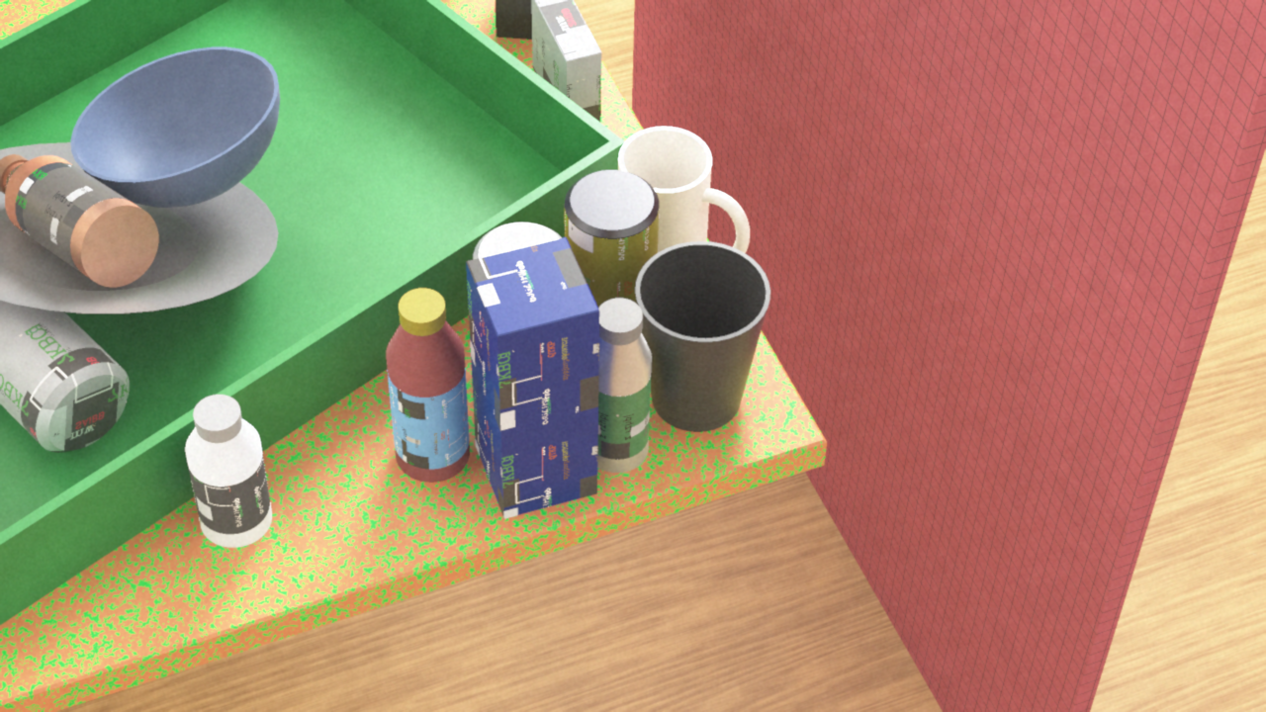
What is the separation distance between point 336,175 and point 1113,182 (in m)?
0.589

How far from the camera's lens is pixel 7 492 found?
1614mm

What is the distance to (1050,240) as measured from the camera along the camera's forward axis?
6.206 feet

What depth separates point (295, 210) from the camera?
1792mm

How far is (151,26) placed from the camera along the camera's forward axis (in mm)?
1898

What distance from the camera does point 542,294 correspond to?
148.9cm

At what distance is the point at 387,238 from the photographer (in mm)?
1775

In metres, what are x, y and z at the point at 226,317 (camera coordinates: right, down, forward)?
(-0.295, -0.028, 1.721)

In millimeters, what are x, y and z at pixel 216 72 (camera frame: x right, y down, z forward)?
(-310, -211, 1759)

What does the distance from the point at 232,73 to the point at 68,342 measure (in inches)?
10.34

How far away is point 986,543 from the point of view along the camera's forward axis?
2.197 meters

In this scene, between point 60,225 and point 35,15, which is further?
point 35,15

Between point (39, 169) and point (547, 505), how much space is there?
0.430 metres

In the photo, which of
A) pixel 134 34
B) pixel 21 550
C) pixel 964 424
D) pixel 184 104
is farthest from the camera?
pixel 964 424

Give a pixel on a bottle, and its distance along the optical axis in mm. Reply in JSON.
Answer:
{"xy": [427, 390], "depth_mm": 1555}

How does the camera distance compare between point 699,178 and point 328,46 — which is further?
point 328,46

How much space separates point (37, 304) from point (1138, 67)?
0.784 metres

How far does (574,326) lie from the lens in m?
1.484

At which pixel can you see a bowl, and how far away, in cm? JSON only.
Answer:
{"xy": [180, 127], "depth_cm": 176.5}
